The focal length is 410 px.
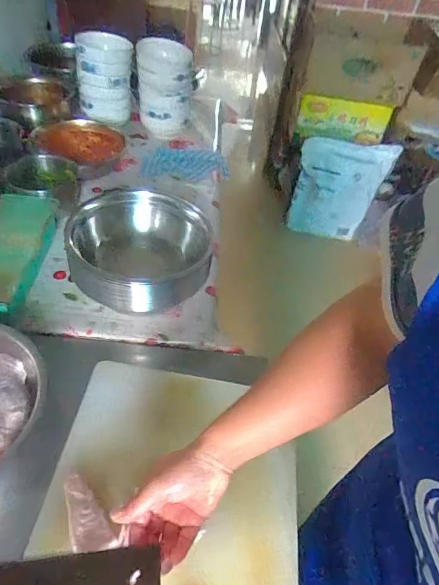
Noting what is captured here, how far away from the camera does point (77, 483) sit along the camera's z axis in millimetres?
492

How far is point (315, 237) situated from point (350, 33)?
990 millimetres

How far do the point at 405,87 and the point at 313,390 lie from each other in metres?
2.065

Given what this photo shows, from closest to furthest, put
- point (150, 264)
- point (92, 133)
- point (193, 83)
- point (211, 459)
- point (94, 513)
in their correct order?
point (211, 459) < point (94, 513) < point (150, 264) < point (92, 133) < point (193, 83)

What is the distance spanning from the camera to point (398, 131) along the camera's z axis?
204.8 centimetres

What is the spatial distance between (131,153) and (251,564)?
1.003m

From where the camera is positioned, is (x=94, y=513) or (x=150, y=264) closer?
(x=94, y=513)

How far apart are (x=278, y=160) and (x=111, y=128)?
1.542 m

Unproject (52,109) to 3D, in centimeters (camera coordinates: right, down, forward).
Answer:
(-46.2, -50.6, 112.5)

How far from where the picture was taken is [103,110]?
46.15 inches

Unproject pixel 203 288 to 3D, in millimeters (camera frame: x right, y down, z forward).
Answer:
(-33, -6, 789)

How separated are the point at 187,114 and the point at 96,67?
0.285 meters

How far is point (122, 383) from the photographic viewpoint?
61.5cm

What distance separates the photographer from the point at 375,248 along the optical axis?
7.230ft

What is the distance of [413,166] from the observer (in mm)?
2177

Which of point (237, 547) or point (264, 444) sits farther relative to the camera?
point (237, 547)

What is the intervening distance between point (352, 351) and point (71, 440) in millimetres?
416

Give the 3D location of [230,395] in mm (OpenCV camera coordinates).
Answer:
(17, 164, 651)

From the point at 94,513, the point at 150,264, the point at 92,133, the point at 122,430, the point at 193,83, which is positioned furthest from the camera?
the point at 193,83

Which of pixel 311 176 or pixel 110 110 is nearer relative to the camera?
pixel 110 110

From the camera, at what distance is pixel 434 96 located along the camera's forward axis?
81.46 inches

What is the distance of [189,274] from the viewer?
2.617ft

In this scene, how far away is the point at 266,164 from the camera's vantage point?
2555mm
